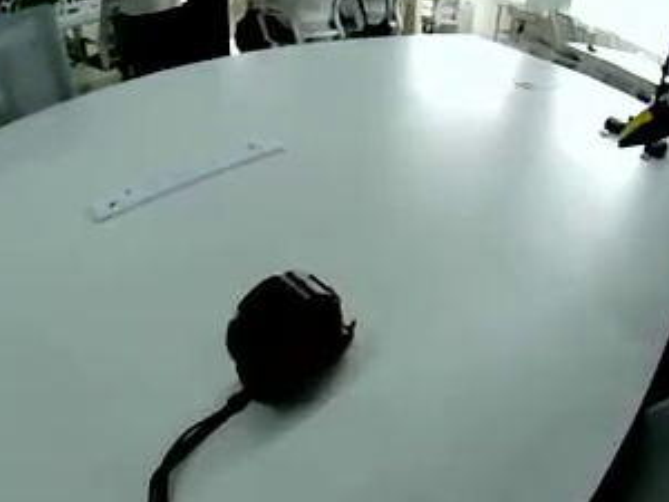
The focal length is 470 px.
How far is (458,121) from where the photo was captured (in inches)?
32.23

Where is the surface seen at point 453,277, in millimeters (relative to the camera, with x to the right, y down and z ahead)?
(118, 24, 459)

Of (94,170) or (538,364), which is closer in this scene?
(538,364)

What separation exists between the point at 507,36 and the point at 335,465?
15.623ft

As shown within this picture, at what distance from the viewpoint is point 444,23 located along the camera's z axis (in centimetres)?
426.7

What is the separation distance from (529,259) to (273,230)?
0.925 ft

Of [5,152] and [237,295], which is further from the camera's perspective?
[5,152]

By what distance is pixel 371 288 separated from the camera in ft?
1.435

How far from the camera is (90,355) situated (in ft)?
1.171

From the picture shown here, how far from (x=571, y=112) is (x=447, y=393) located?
905 millimetres

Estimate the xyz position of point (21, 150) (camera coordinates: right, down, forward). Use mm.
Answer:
(-559, -209, 717)

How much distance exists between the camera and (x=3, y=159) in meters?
0.693

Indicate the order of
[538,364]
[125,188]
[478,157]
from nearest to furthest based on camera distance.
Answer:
1. [538,364]
2. [125,188]
3. [478,157]

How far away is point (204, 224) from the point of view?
514 millimetres

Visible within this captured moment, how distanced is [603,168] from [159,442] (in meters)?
0.800

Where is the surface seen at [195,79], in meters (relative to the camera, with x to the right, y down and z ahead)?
(-0.299, -0.391, 0.976)

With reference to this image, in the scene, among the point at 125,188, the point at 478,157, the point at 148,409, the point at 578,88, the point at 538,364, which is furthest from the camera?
the point at 578,88

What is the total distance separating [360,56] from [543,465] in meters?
1.096

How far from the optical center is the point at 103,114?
32.41 inches

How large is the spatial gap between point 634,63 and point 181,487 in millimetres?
3355

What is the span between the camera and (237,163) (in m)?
0.635

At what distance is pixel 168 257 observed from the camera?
464mm
